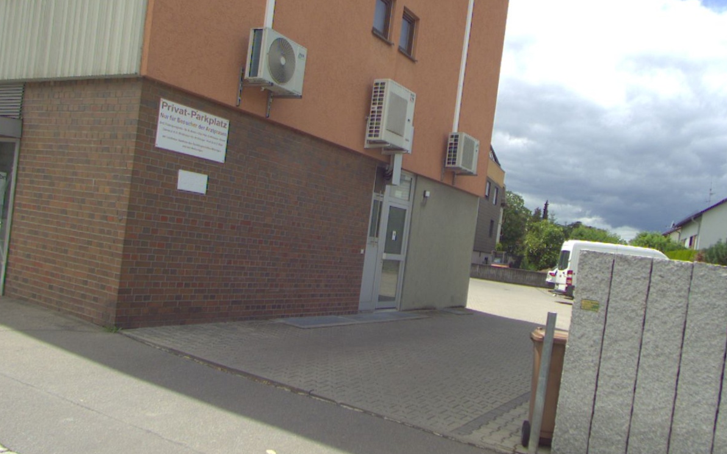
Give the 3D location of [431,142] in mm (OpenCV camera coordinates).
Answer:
(1523, -1815, 13614)

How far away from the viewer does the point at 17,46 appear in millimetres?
8664

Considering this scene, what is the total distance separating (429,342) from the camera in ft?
31.8

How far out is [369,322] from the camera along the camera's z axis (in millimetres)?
11100

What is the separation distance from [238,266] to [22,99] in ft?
12.5

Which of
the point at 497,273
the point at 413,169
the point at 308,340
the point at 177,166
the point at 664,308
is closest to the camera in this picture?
the point at 664,308

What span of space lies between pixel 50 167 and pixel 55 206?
55 centimetres

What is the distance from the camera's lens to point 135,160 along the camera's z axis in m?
7.33

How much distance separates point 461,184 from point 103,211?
9511 millimetres

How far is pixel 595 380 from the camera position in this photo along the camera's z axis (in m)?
4.47

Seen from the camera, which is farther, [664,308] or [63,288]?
[63,288]

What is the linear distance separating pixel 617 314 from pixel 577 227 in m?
61.9

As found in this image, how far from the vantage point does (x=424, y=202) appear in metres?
13.8

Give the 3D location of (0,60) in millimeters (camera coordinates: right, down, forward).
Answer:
(-5280, -2328, 8894)

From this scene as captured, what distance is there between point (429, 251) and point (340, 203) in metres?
3.96

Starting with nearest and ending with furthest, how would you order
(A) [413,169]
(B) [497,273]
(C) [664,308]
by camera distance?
(C) [664,308] → (A) [413,169] → (B) [497,273]

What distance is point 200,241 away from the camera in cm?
830

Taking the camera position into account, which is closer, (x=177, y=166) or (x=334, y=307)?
(x=177, y=166)

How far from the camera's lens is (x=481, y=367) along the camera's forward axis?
26.4 feet

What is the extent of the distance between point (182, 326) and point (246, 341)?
0.98m

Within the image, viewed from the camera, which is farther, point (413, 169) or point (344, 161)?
point (413, 169)

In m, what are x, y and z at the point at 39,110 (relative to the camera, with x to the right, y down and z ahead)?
(-4.50, -1.55, 8.46)

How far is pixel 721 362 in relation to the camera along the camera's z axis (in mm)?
4064
